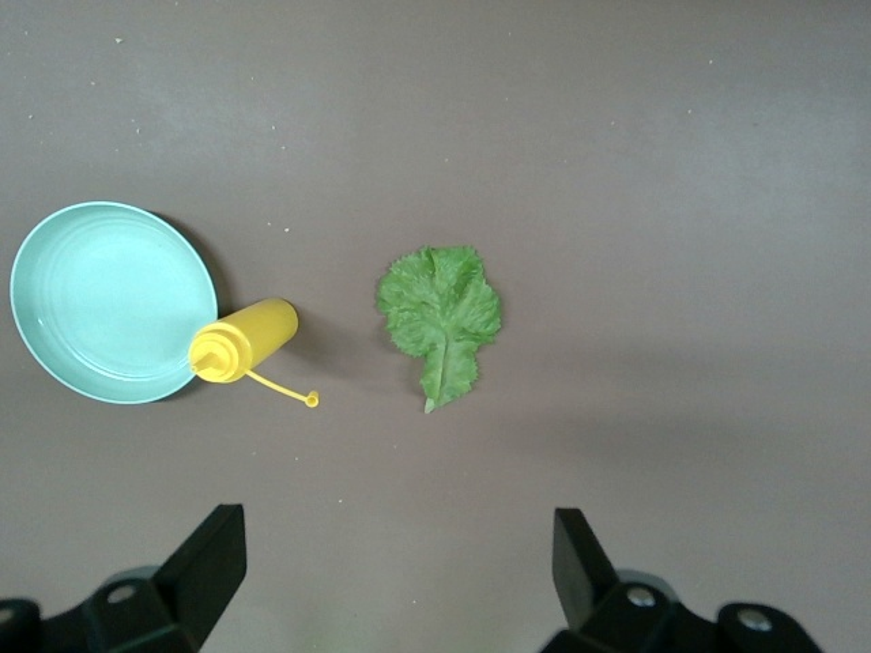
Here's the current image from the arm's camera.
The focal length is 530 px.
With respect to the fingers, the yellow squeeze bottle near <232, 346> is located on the left.
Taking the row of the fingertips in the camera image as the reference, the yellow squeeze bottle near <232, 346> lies above it.
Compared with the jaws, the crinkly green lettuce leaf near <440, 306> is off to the right.
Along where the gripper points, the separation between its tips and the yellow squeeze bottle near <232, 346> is 229 millimeters.
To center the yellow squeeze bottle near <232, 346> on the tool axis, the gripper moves 140 millimeters left and 21 millimeters up.
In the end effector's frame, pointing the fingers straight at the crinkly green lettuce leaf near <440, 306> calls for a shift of 15 millimeters right and 40 millimeters up.
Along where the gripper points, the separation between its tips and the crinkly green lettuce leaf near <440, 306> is 360 millimeters.
